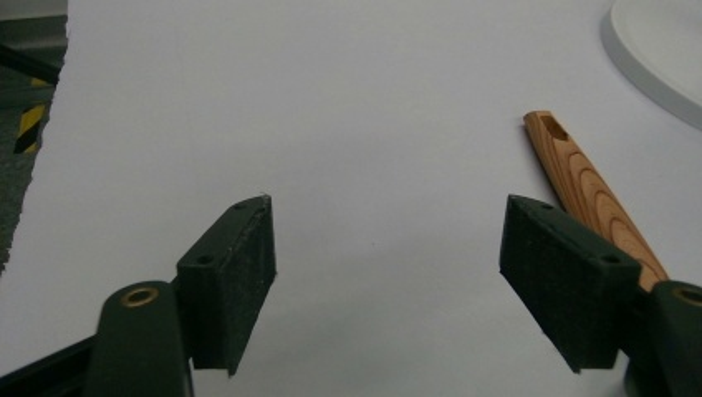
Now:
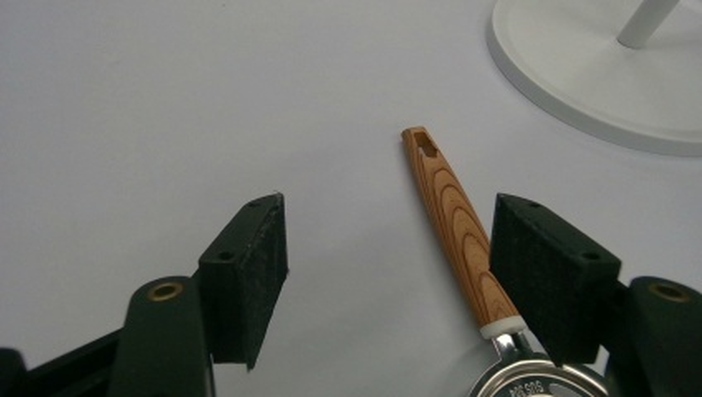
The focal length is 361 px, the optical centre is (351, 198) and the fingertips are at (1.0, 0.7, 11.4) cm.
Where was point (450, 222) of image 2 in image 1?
[593, 206]
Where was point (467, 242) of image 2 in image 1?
[615, 227]
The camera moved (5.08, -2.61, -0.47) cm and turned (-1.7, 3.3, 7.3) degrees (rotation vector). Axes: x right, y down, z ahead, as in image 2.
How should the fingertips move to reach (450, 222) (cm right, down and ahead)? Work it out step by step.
Match in image 1: (593, 206)
Lens distortion: small
Without the rotation = (593, 206) rotated by (1.7, -3.3, -7.3) degrees = (563, 167)
Shift in x = 563 - 450 = 113 px
Pixels from centre = 563 - 351 = 212 px
Depth = (focal length * move right - pixels from centre * move ahead) / shift = (361 * 5.08 - 212 * (-0.47)) / 113 = (1833.88 - (-99.64)) / 113 = 1933.52 / 113 = 17.1 cm
Right of the camera = (x - centre x) * depth / focal length = (450 - 351) * 17.1 / 361 = 4.7 cm
Down from the camera = (y - centre y) * depth / focal length = (222 - 198) * 17.1 / 361 = 1.1 cm
From the fingertips = (right, down, depth) - fingertips = (4.7, 1.1, 17.1) - (1.0, 0.7, 11.4) = (3.7, 0.4, 5.7) cm
Between the fingers? no
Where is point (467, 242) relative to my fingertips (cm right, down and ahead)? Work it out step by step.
Match in image 1: (615, 227)
Lens distortion: small
Without the rotation = (615, 227) rotated by (1.7, -3.3, -7.3) degrees = (585, 184)
Shift in x = 585 - 467 = 118 px
Pixels from centre = 585 - 351 = 234 px
Depth = (focal length * move right - pixels from centre * move ahead) / shift = (361 * 5.08 - 234 * (-0.47)) / 118 = (1833.88 - (-109.98)) / 118 = 1943.86 / 118 = 16.5 cm
Right of the camera = (x - centre x) * depth / focal length = (467 - 351) * 16.5 / 361 = 5.3 cm
Down from the camera = (y - centre y) * depth / focal length = (242 - 198) * 16.5 / 361 = 2.0 cm
From the fingertips = (right, down, depth) - fingertips = (5.3, 2.0, 16.5) - (1.0, 0.7, 11.4) = (4.3, 1.3, 5.1) cm
Between the fingers? no
